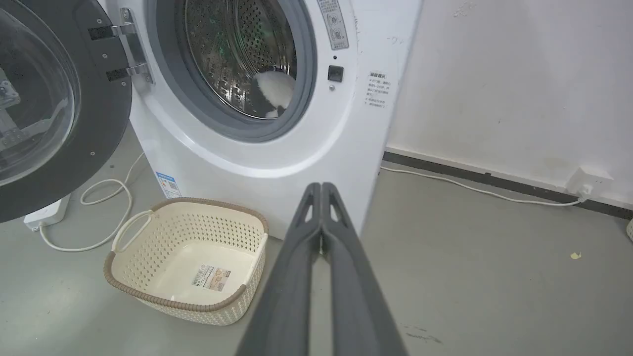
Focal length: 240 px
Based on this photo, what's the distance between point (429, 272) and point (434, 246), in cm?

9.0

Taking depth into account, what's the distance between point (82, 31) and point (442, 188), in cm?

104.4

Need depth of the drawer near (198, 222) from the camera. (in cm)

not in the image

Which is nearest the camera out of point (92, 289) and the pale wall near (494, 74)?

point (92, 289)

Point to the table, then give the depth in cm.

no table visible

Find the distance between the white power strip and the camera. (in cm)

69.3

